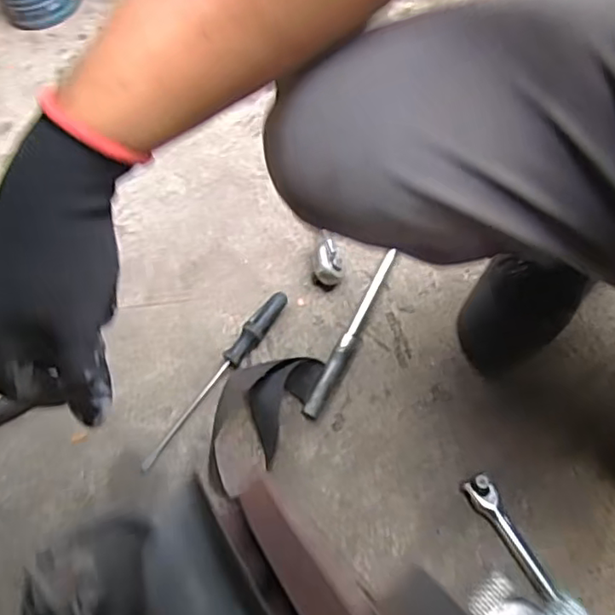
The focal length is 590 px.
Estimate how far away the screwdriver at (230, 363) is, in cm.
67.7
